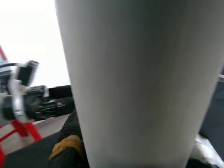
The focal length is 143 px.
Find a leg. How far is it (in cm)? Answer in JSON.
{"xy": [140, 81], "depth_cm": 4.5}
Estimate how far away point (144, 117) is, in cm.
4.9
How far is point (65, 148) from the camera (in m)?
0.06
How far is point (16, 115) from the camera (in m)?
0.24
